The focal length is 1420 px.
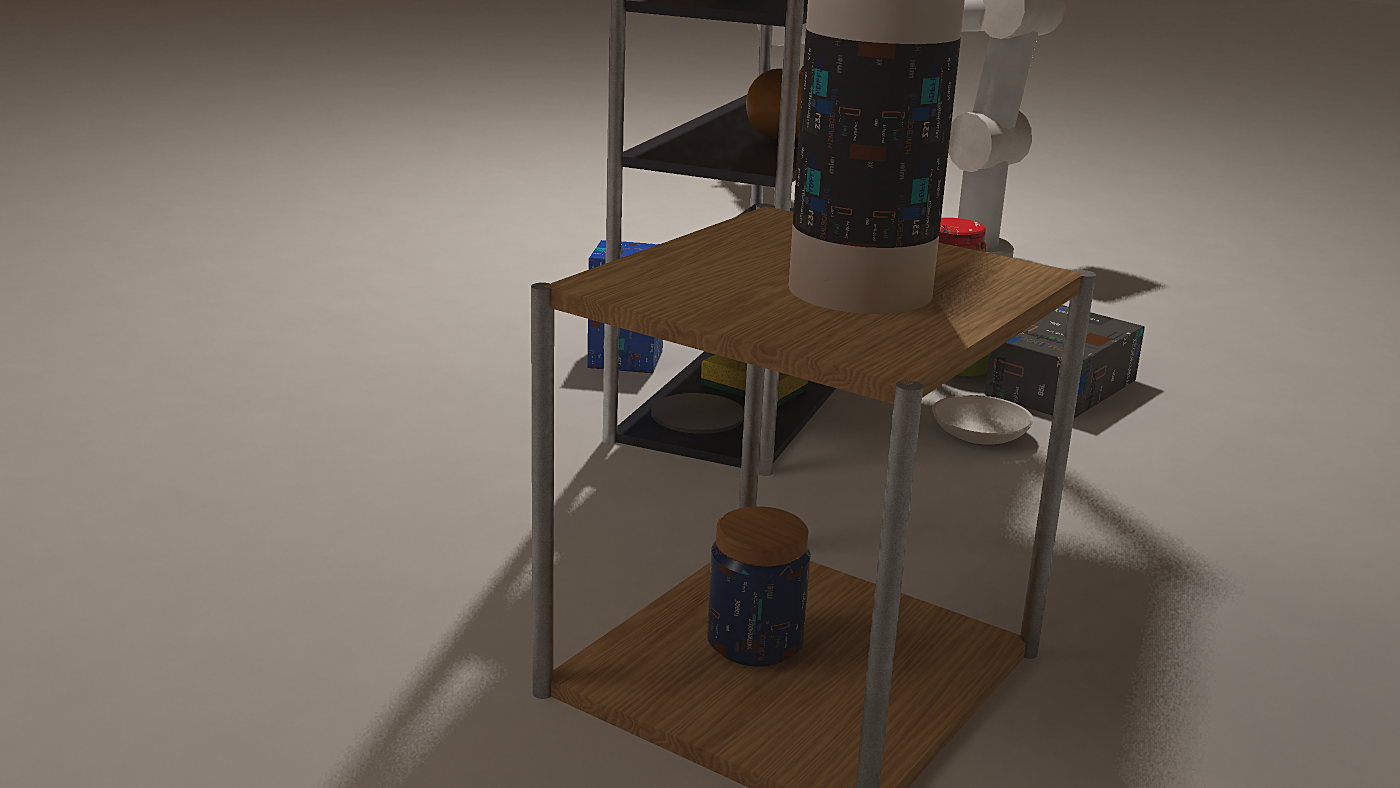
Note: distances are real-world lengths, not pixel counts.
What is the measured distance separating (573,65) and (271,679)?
2511 mm

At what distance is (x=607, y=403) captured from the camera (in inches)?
52.17

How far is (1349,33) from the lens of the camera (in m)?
4.417

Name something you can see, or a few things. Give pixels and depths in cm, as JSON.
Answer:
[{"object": "bowl", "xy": [982, 418], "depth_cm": 142.2}, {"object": "box", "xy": [1039, 360], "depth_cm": 144.2}]

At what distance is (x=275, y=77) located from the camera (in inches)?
117.85

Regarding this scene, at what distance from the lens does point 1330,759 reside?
92.8cm

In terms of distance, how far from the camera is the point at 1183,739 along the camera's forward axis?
94.2 cm

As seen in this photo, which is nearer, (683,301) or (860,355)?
(860,355)

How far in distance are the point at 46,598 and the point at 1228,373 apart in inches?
47.75

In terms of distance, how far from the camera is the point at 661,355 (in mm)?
1564

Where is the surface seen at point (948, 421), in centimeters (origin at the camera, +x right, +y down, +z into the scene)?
(24.7, 2.7, 140.8)

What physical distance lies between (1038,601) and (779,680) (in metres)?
0.197

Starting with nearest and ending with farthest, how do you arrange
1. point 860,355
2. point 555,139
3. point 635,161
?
point 860,355
point 635,161
point 555,139

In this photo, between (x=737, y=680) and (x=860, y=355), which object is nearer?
(x=860, y=355)

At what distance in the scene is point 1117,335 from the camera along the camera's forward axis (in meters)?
1.495

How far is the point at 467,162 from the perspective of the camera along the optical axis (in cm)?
236.1

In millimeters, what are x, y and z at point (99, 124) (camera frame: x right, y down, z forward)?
(-1063, -477, 2511)

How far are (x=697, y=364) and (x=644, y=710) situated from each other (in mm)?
639
